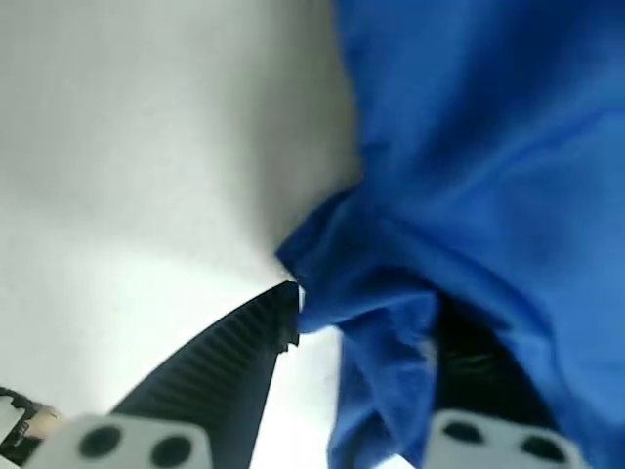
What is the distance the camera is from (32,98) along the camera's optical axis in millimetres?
95

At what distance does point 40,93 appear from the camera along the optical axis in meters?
0.094

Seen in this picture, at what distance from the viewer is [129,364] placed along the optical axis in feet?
0.467

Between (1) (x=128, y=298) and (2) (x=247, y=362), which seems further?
(1) (x=128, y=298)

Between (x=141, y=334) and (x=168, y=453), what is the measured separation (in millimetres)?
67

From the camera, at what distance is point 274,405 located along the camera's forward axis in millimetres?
140

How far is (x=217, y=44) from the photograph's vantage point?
8.1 centimetres

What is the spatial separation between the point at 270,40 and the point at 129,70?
0.030 m

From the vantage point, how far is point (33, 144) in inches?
4.00

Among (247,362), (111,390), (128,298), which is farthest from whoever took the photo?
(111,390)

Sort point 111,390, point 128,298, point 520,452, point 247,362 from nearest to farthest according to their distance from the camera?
point 520,452 → point 247,362 → point 128,298 → point 111,390

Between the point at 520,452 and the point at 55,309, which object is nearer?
the point at 520,452

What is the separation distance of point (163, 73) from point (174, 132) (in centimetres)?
1.2

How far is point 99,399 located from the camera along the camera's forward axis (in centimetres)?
15.7

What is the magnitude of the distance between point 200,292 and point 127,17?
6.6cm

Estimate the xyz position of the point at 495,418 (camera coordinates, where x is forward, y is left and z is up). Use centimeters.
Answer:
(7.9, -3.1, -3.3)

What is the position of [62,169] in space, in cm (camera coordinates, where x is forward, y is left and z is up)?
(10.4, 6.1, 1.5)

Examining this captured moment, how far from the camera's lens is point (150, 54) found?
8.4 cm

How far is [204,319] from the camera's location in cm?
12.2

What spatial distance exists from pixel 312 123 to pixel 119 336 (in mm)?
93

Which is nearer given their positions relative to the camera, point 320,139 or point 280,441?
point 320,139

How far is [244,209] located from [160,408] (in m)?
0.044

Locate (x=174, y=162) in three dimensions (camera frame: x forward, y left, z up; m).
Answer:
(0.097, 0.032, 0.016)
